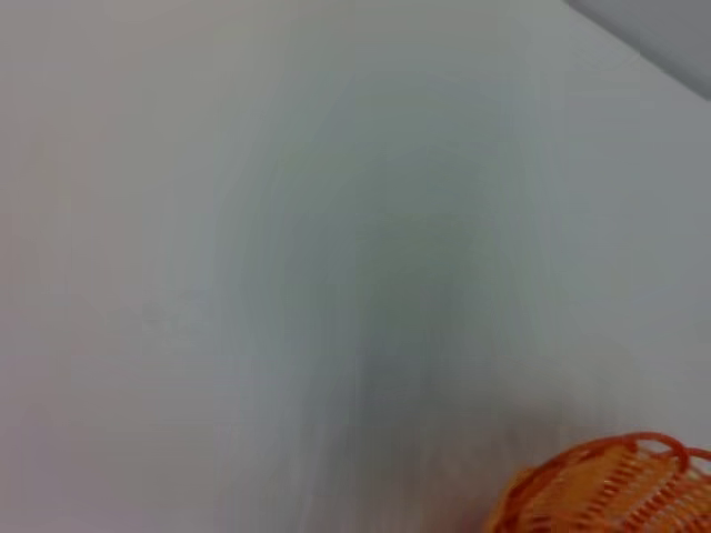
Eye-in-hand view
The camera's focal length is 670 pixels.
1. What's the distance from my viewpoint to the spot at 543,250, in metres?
0.314
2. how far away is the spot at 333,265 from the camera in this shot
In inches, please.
9.7
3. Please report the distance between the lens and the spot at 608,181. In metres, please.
0.361
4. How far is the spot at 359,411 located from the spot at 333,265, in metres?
0.053
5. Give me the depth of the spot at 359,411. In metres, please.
0.237
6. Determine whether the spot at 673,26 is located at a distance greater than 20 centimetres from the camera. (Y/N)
Y
